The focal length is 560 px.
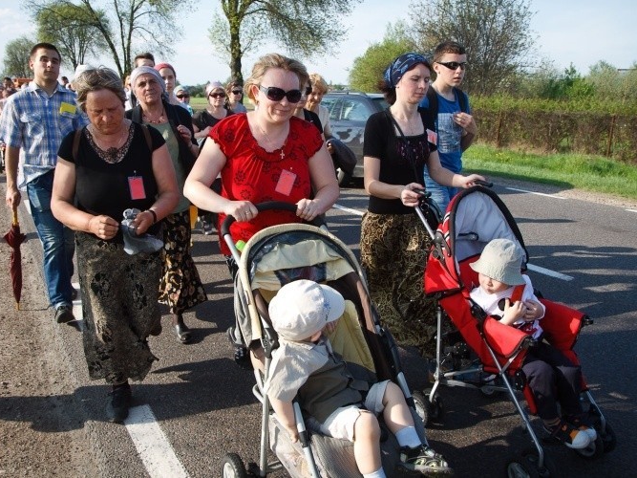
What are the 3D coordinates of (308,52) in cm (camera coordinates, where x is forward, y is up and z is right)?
(3107, 1027, -52)

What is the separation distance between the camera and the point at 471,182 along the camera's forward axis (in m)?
3.70

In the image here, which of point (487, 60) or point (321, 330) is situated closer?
point (321, 330)

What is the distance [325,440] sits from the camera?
2359 millimetres

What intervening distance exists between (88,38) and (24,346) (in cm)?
4503

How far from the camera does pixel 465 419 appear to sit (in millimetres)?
3540

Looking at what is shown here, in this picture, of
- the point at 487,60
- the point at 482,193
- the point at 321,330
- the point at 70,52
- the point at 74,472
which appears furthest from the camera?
the point at 70,52

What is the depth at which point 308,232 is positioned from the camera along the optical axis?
3.02 metres

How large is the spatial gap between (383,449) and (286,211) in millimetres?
1415

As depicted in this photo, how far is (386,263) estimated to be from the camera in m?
4.09

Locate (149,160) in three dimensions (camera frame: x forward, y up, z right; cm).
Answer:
(354, 49, -106)

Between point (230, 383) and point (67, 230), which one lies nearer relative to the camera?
point (230, 383)

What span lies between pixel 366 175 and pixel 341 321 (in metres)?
1.35

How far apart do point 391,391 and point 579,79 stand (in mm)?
32129

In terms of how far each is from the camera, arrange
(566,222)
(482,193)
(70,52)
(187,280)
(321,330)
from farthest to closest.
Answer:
(70,52) > (566,222) > (187,280) > (482,193) > (321,330)

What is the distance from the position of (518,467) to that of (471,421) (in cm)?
77

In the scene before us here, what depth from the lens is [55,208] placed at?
3.44 metres

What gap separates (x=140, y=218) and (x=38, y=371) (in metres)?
1.67

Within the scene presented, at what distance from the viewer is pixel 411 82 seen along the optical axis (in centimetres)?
378

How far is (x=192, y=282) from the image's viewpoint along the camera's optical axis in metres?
4.78

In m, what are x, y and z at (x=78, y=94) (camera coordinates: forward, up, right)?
(3.29, 0.84, -1.39)

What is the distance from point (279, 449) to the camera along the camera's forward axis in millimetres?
2585
